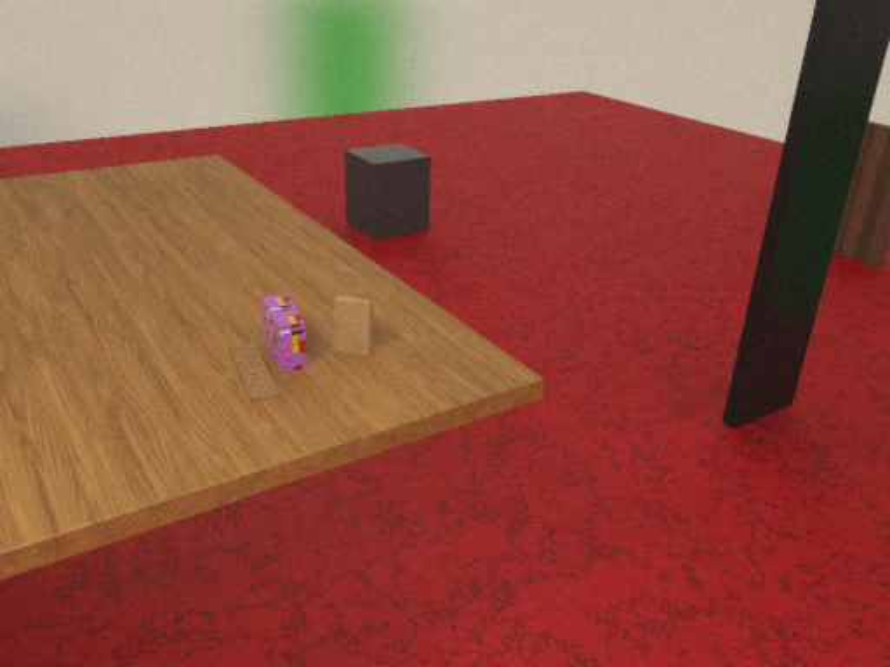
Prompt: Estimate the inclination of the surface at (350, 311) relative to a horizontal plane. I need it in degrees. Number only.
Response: 89

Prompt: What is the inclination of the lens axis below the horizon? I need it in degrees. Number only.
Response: 27

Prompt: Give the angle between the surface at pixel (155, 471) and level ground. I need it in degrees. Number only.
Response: 0

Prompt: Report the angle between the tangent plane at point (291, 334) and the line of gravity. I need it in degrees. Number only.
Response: 1

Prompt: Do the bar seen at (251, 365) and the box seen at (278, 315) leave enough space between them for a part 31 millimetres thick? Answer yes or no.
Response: no

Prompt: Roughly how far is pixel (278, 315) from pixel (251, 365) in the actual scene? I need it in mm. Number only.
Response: 68

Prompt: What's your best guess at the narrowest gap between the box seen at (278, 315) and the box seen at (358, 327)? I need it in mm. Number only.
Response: 44

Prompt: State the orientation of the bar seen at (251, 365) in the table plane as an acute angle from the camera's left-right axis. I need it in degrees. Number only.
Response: 66

